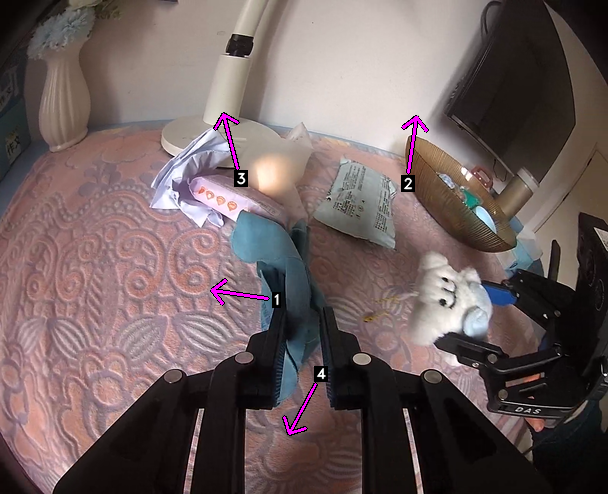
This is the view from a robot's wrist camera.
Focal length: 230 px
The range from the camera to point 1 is 15 centimetres.
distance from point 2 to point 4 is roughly 58 centimetres
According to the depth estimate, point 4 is 11 centimetres from the camera.
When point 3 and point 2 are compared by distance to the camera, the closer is point 3.
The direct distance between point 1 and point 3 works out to 24 centimetres.
